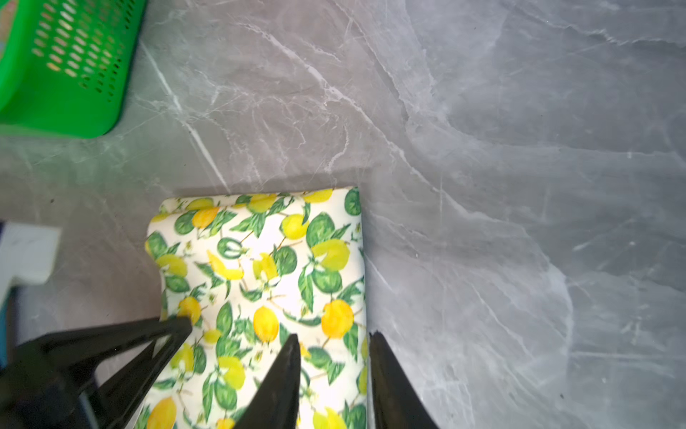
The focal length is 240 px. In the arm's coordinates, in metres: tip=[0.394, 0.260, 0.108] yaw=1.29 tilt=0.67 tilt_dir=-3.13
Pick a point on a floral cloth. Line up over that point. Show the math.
Floral cloth: at (258, 258)
Where the gripper would land: (361, 307)
Offset right in the image ≈ -0.076 m
Offset up in the image ≈ 0.031 m
Image right, in the arm's axes = (cos(yaw), sin(yaw)) = (cos(1.29), sin(1.29)) = (0.277, 0.961)
Image up, in the arm's axes = (-sin(yaw), cos(yaw)) = (-0.961, 0.277)
Move = offset right × image right + offset up × image up = -0.076 × (0.277, 0.961) + 0.031 × (-0.961, 0.277) = (-0.051, -0.064) m
Target = tip + move = (0.394, 0.260) + (-0.051, -0.064) = (0.343, 0.196) m
Distance to move = √((-0.051)² + (-0.064)²) = 0.082 m
Lined up to begin with (within 0.02 m)? 0.082 ≥ 0.02, so no
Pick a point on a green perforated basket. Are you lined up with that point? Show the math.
Green perforated basket: at (65, 61)
Where the gripper would land: (361, 307)
Offset right in the image ≈ -0.253 m
Offset up in the image ≈ 0.188 m
Image right, in the arm's axes = (cos(yaw), sin(yaw)) = (cos(1.29), sin(1.29)) = (0.277, 0.961)
Image up, in the arm's axes = (-sin(yaw), cos(yaw)) = (-0.961, 0.277)
Move = offset right × image right + offset up × image up = -0.253 × (0.277, 0.961) + 0.188 × (-0.961, 0.277) = (-0.251, -0.191) m
Target = tip + move = (0.394, 0.260) + (-0.251, -0.191) = (0.143, 0.069) m
Distance to move = √((-0.251)² + (-0.191)²) = 0.315 m
Lined up (within 0.02 m)? 0.315 ≥ 0.02, so no
